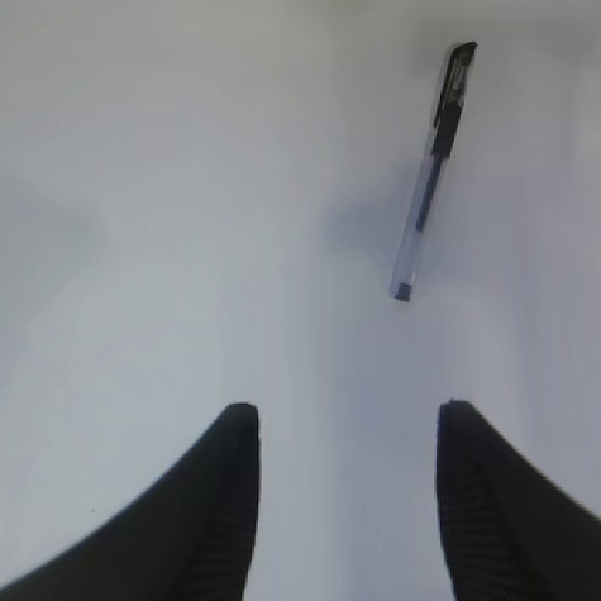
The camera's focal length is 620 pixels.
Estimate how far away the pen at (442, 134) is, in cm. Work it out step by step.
True span ≈ 14.9 cm
Opposite edges: (399, 300), (466, 43)
Span in pixels = √((466 − 399)² + (300 − 43)²) = 266 px
Depth = focal length × true span / span in pixels = 620 × 14.9 / 266 = 34.7 cm
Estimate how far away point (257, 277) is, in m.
0.33
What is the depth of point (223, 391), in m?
0.32
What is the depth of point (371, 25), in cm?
34.9
